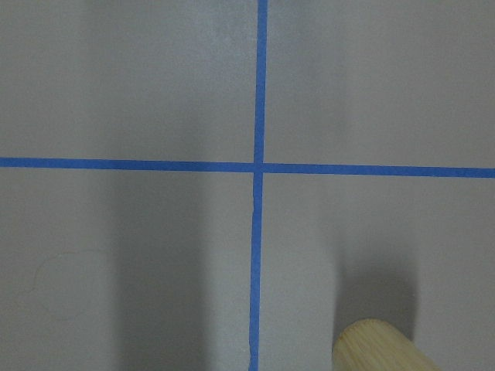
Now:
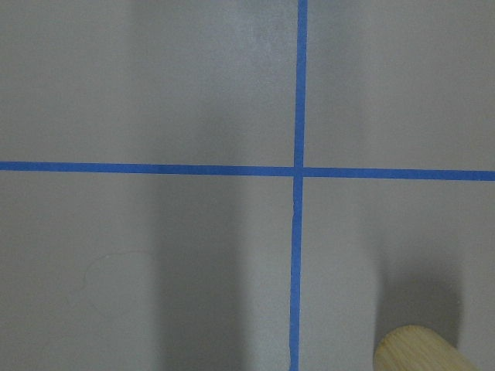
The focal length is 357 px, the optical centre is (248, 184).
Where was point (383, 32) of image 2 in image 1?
[341, 29]
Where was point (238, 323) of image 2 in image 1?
[198, 321]
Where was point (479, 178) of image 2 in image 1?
[433, 174]
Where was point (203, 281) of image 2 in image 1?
[161, 280]
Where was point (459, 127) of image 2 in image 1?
[414, 124]
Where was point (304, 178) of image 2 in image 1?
[264, 174]
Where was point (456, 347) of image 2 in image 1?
[412, 340]
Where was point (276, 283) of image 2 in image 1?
[236, 280]
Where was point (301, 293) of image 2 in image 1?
[261, 289]
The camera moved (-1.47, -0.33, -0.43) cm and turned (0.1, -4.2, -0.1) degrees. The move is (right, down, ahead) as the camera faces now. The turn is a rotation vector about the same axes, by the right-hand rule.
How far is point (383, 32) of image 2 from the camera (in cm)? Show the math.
Same point in image 1: (341, 29)
Lens distortion: small
Without the rotation = (341, 29) rotated by (-0.1, 4.2, 0.1) degrees = (370, 26)
Disparity in x = 370 - 383 = -13 px
Pixels from centre = 370 - 248 = 122 px
Depth = (focal length * move right - pixels from centre * move ahead) / disparity = (357 * (-1.47) - 122 * (-0.43)) / (-13) = (-524.79 - (-52.46)) / (-13) = -472.33 / (-13) = 36.3 cm
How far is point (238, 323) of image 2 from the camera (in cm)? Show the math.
Same point in image 1: (198, 321)
Lens distortion: small
Without the rotation = (198, 321) rotated by (-0.1, 4.2, 0.1) degrees = (224, 321)
Disparity in x = 224 - 238 = -14 px
Pixels from centre = 224 - 248 = -24 px
Depth = (focal length * move right - pixels from centre * move ahead) / disparity = (357 * (-1.47) - (-24) * (-0.43)) / (-14) = (-524.79 - 10.32) / (-14) = -535.11 / (-14) = 38.2 cm
